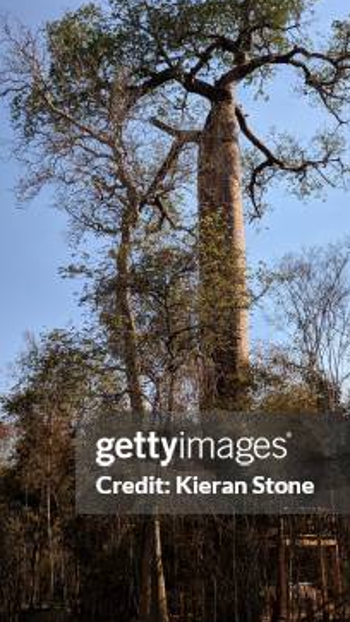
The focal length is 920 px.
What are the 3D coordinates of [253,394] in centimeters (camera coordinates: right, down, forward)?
(92, 99, 1081)

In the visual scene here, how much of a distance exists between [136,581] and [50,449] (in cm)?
222

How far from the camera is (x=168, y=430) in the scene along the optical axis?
10.4 metres

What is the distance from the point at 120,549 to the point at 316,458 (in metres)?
2.66

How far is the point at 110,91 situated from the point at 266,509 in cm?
525

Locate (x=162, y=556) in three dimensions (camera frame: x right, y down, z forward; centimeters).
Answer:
(-14, 279, 1053)

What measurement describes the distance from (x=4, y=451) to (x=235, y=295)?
4670 mm

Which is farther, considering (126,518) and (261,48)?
(261,48)

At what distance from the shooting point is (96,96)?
11.1 meters

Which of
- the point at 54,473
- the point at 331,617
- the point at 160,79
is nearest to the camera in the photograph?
the point at 331,617

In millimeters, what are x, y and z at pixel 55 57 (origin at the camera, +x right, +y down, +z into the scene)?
(-1517, -3234, 11678)

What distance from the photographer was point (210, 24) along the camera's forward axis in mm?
15053

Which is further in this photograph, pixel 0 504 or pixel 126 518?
pixel 0 504

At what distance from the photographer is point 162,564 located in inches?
411

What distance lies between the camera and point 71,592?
11566 millimetres

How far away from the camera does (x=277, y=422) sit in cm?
1035

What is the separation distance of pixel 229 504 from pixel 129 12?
8.13 m

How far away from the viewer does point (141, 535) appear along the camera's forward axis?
10599 mm

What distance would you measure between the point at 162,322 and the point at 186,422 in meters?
1.16

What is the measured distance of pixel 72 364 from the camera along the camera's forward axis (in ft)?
34.2

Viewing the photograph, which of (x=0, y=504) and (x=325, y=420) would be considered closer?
(x=325, y=420)

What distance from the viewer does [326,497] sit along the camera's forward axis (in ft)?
32.0

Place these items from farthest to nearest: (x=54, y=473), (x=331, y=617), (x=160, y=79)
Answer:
(x=160, y=79) > (x=54, y=473) > (x=331, y=617)
